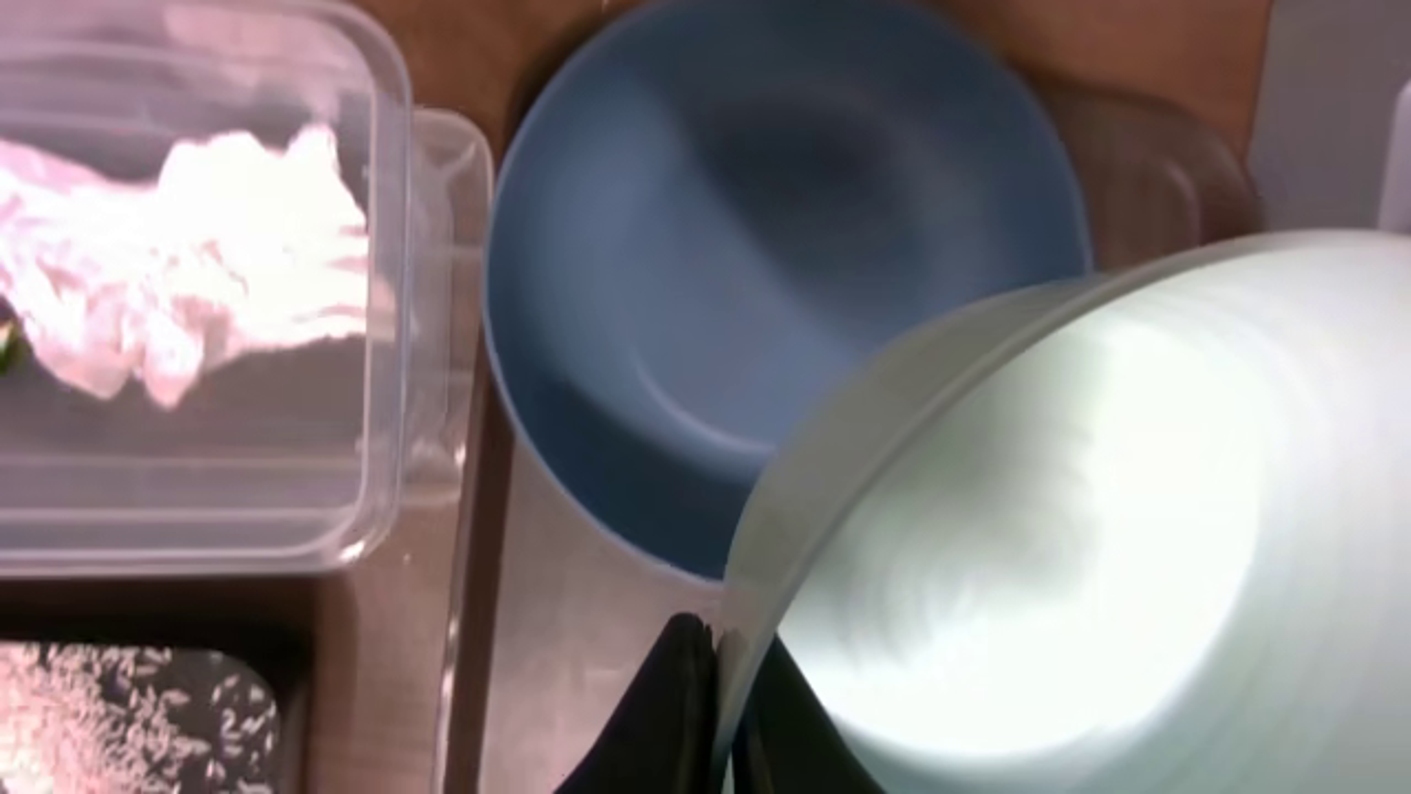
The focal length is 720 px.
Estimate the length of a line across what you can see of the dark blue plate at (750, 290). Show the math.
True size: about 19.2 cm
Edge pixels: (521, 417), (970, 46)
Size in the image = sqrt((970 - 521)^2 + (417 - 46)^2) = 582 px
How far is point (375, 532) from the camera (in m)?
0.27
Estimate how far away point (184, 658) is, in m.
0.26
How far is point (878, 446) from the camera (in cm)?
6.8
